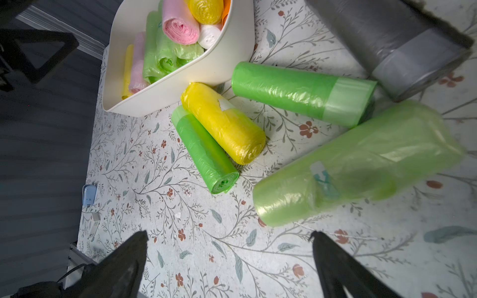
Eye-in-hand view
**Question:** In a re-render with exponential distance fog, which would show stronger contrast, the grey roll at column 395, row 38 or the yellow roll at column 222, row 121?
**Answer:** the grey roll

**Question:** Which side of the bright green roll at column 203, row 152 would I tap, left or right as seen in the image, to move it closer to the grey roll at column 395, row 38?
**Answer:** left

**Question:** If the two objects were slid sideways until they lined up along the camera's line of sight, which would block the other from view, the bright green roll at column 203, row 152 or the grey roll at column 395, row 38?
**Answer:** the grey roll

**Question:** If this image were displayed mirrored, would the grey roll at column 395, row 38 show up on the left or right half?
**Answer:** left

